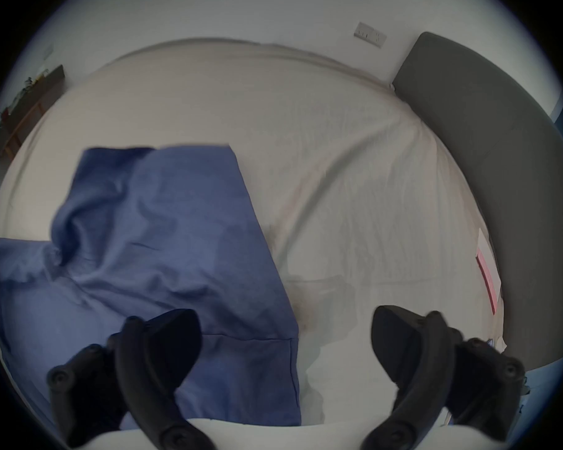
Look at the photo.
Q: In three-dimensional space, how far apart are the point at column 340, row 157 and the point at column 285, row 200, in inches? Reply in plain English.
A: Straight-line distance, the point at column 340, row 157 to the point at column 285, row 200: 4.3 inches.
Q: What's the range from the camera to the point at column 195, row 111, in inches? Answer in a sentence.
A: The range from the camera to the point at column 195, row 111 is 8.0 inches.
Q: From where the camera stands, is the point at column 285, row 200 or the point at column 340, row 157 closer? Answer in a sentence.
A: Looking at the point at column 285, row 200 and the point at column 340, row 157, the camera sits closer to the point at column 285, row 200.
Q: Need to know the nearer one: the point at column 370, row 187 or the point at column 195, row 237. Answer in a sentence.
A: The nearer to the camera, of the point at column 370, row 187 and the point at column 195, row 237, is the point at column 195, row 237.
